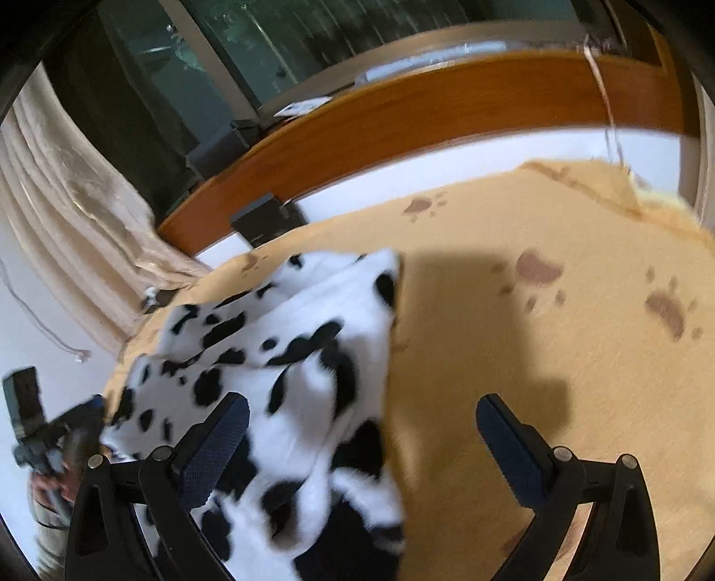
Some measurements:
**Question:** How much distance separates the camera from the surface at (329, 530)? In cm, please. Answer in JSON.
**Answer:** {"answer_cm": 10.7}

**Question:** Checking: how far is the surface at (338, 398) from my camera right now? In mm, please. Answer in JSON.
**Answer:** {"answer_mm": 150}

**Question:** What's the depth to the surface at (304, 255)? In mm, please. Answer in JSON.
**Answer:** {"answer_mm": 297}

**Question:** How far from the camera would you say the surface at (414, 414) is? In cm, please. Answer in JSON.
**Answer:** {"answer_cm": 15.1}

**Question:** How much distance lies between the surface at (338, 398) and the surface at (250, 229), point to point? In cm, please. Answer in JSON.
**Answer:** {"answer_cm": 39.3}

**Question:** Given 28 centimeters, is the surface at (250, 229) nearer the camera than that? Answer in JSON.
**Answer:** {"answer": false}

